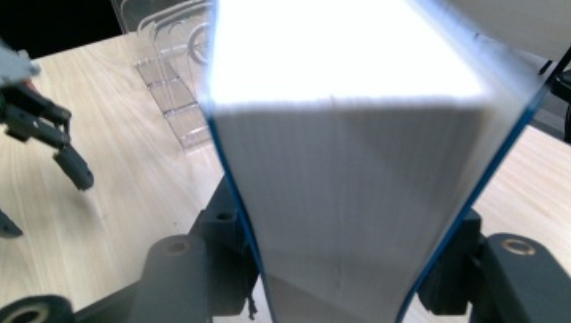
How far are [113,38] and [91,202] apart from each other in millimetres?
390

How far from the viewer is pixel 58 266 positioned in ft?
0.980

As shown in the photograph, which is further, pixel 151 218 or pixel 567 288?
pixel 151 218

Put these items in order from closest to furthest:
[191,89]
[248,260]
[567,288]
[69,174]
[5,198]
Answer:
[567,288] → [248,260] → [69,174] → [5,198] → [191,89]

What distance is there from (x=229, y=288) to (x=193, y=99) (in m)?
0.422

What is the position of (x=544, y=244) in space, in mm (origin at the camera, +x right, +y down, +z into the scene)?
(223, 71, 289)

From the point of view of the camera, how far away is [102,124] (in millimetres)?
440

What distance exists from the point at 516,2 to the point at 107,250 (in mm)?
1635

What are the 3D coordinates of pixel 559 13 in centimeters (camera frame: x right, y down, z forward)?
(100.3, -54.3, 124.5)

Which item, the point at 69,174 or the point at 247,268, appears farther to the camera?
the point at 69,174

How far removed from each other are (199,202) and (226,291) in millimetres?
271

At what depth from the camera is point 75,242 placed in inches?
12.43

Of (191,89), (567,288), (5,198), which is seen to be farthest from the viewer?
(191,89)

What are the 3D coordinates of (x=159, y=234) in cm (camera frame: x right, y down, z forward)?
(-11.4, 6.7, 31.6)

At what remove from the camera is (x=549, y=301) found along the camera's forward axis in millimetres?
54

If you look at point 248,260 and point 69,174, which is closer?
point 248,260

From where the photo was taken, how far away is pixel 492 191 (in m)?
0.333

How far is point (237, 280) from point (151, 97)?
45.1cm

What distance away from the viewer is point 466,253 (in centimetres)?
7.4

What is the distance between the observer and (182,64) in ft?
1.769

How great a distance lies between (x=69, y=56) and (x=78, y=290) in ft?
1.481

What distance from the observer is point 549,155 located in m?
0.365

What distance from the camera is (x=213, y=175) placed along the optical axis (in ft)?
1.200
